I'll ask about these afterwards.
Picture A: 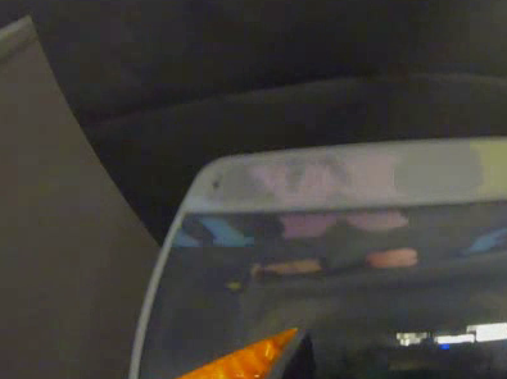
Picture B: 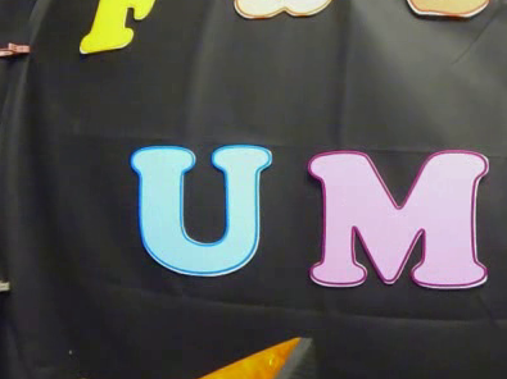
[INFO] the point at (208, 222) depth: 90.9 cm
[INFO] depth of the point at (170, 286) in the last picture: 93.6 cm
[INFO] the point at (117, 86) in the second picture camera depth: 98.6 cm
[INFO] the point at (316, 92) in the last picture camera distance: 85.4 cm
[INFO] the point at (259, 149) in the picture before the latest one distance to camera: 83.3 cm
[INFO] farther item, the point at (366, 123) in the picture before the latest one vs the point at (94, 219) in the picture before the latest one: the point at (366, 123) in the picture before the latest one
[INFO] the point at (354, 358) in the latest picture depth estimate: 80.6 cm
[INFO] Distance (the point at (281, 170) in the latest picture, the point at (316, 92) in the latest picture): 20.0 cm
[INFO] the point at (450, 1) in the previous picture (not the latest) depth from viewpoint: 55.6 cm
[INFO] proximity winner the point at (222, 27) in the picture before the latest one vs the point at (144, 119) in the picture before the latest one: the point at (222, 27) in the picture before the latest one
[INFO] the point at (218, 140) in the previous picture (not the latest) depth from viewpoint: 83.1 cm
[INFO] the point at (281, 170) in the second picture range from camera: 86.8 cm
